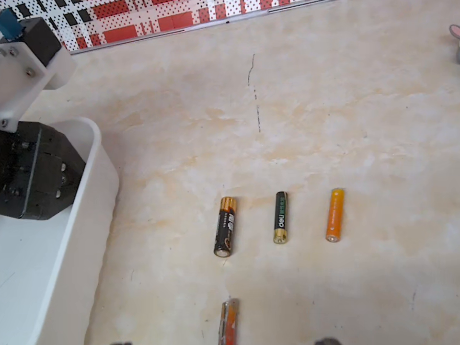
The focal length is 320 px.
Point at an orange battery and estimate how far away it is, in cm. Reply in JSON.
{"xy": [336, 210], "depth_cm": 26.1}
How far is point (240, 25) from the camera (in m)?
0.507
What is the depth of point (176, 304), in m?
0.256
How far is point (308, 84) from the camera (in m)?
0.378
